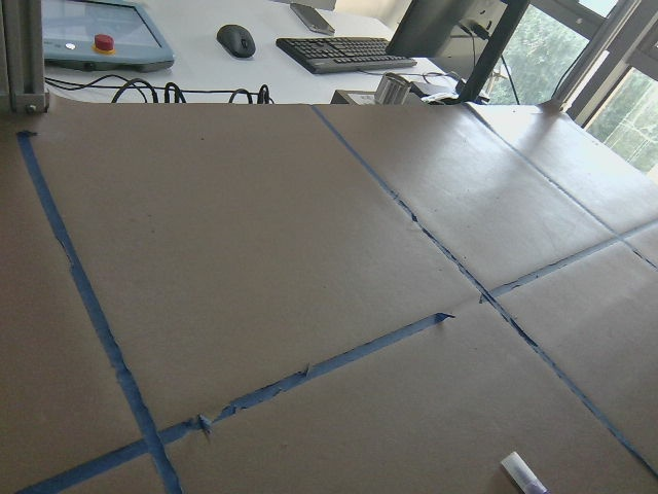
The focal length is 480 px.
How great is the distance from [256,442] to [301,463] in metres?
0.036

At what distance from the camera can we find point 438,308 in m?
0.514

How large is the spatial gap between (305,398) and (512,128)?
0.847 meters

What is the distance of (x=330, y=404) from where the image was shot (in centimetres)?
38.3

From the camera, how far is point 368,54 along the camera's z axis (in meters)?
1.268

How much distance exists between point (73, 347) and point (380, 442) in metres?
0.240

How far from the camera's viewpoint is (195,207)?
491 millimetres

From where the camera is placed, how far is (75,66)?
75.8 centimetres

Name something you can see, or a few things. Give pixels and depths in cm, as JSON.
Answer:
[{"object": "keyboard", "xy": [345, 50], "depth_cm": 122.6}]

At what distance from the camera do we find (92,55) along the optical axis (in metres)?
0.764

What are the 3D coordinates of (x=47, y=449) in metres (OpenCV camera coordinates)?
(-0.173, 0.122, 0.292)

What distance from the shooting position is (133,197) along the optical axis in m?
0.470

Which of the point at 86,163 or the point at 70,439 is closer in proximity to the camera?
the point at 70,439

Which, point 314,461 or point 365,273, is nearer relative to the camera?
point 314,461

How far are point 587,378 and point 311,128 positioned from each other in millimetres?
477

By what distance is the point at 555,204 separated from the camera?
814mm

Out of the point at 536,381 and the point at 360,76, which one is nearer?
the point at 536,381

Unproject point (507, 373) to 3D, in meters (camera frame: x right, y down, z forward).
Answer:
(0.179, 0.124, 0.480)
